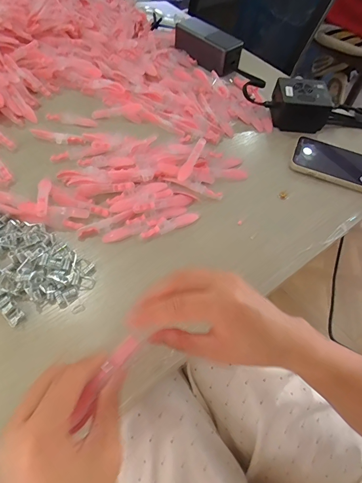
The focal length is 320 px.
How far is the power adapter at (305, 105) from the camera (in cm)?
50.9
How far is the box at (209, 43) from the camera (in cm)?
59.0
